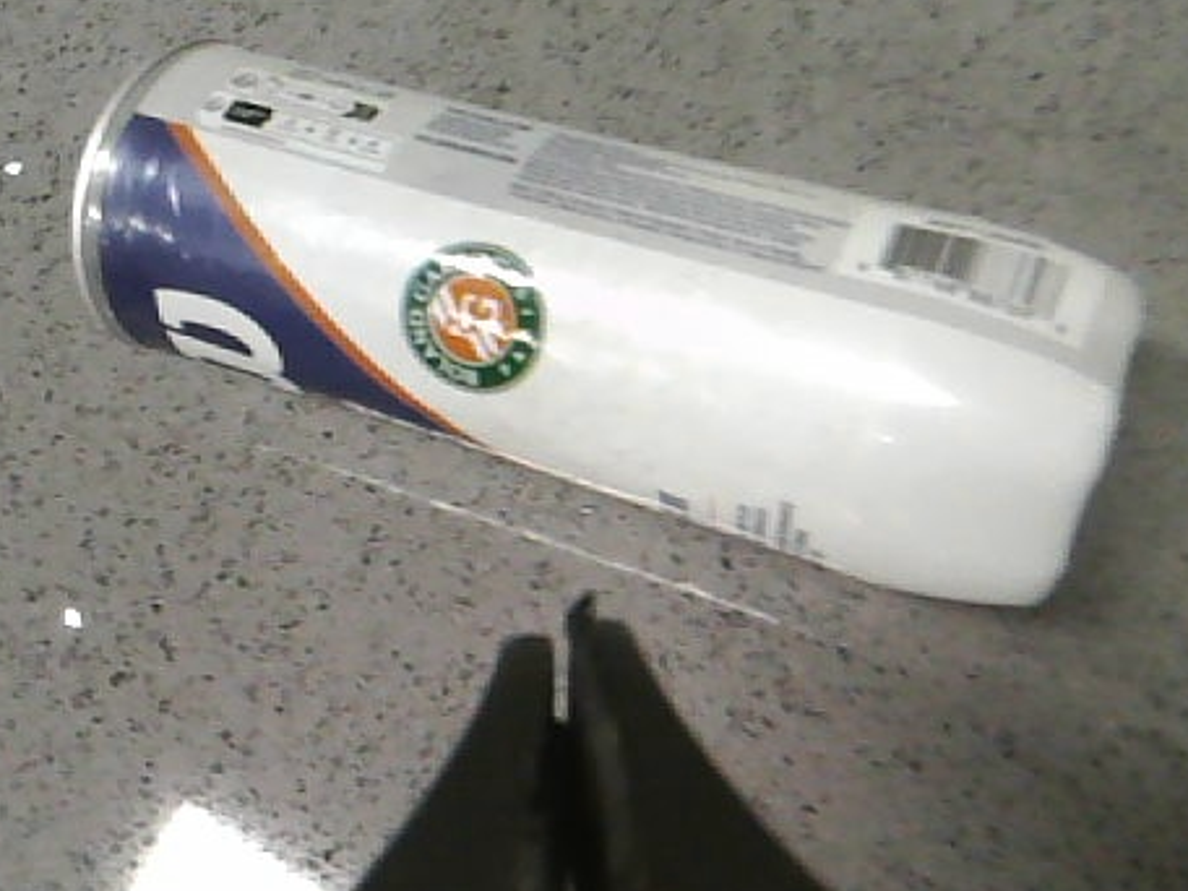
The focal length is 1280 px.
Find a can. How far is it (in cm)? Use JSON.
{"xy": [863, 384], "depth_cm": 21.6}
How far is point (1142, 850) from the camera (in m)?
0.26
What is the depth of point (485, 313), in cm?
23.5
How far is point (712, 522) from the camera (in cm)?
24.1
